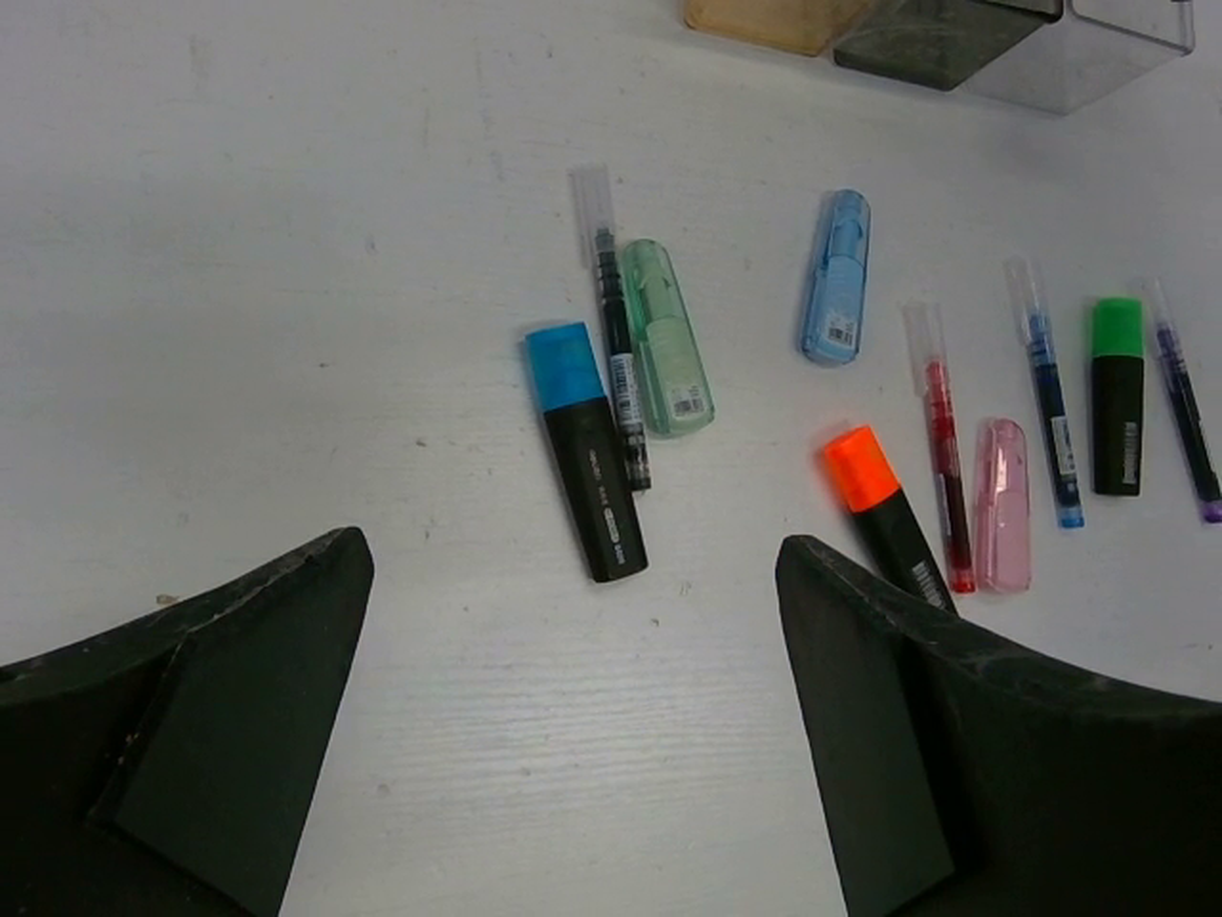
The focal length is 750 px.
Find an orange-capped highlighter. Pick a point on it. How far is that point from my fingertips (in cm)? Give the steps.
Where the fingertips would meet: pixel (569, 550), depth: about 14.9 cm
Orange-capped highlighter: pixel (854, 459), depth: about 33.5 cm
Forward = object depth - fingertip depth = 33.5 - 14.9 = 18.6 cm
Right of the fingertips: about 12.1 cm
Down from the fingertips: about -2.0 cm
Straight-line distance = sqrt(forward^2 + right^2 + down^2) = sqrt(18.6^2 + 12.1^2 + (-2.0)^2) = 22.3 cm
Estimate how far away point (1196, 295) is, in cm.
43.0
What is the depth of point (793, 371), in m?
0.347
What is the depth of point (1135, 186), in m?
0.424
